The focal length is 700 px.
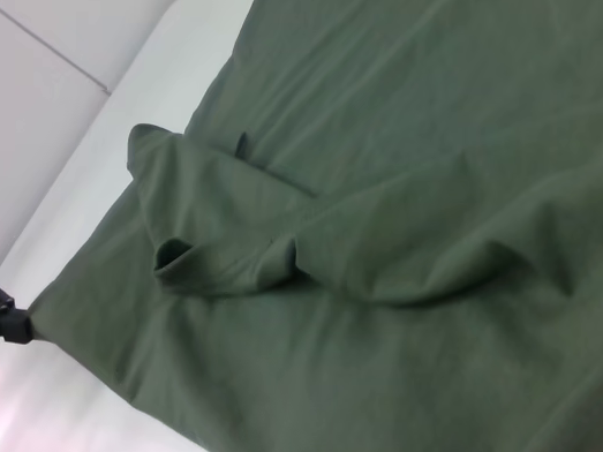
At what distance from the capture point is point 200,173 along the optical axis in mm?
505

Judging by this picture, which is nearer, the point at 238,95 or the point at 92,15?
the point at 238,95

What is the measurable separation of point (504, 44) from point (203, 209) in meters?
0.22

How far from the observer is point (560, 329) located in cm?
24.6

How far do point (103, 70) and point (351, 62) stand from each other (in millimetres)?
603

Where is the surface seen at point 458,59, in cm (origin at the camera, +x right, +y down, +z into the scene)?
(8.5, -9.1, 37.9)

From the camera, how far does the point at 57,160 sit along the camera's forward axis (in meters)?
0.95

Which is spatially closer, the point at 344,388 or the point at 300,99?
the point at 344,388

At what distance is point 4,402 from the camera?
604 mm

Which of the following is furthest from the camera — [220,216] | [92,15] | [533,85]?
[92,15]

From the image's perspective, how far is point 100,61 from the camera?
3.193 feet

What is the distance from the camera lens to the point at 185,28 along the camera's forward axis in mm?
859

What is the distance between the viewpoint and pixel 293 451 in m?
0.31

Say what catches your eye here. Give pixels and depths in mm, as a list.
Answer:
- shirt (426,231): 312 mm

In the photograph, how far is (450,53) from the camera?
38.8 cm

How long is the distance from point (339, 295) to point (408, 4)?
214mm

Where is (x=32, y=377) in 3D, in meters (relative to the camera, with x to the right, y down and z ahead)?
(-0.222, 0.125, 0.588)

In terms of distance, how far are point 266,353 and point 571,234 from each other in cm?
17.1
